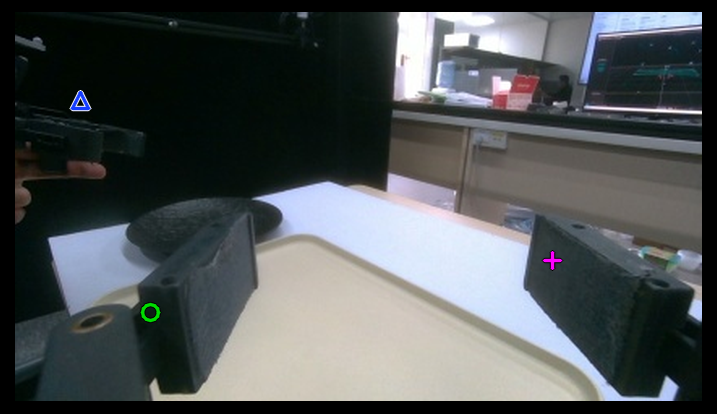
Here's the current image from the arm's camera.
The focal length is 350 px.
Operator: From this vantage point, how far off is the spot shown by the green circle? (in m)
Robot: 0.061 m
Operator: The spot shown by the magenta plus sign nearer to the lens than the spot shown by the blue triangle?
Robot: yes
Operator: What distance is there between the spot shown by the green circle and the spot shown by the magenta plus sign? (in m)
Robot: 0.086 m
